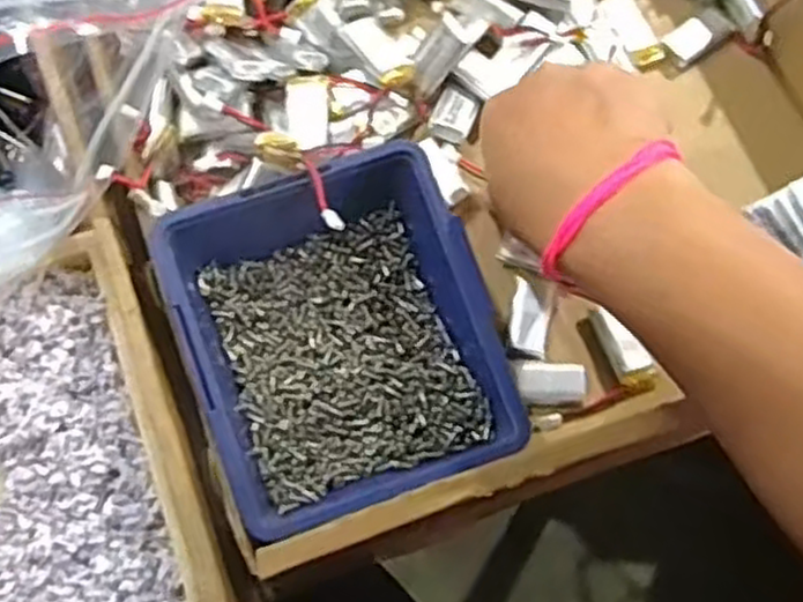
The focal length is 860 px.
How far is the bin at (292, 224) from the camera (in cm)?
36.6
